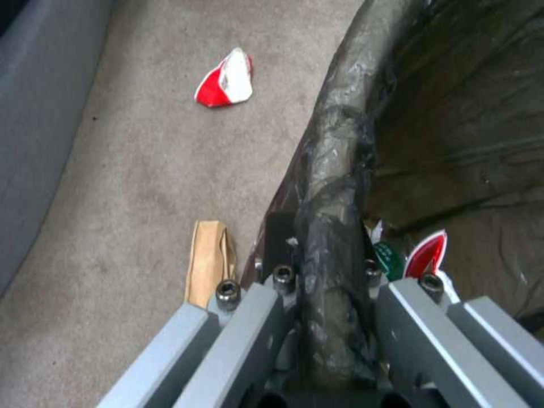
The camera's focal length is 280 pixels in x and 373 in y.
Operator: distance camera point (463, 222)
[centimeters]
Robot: 27.9 centimeters
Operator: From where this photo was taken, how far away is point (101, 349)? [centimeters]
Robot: 45.1 centimeters
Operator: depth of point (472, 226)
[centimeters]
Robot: 27.8 centimeters
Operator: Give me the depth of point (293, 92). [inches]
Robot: 27.0 inches
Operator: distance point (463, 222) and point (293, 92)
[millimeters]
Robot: 485 millimeters
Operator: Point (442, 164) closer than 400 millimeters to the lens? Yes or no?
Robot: Yes
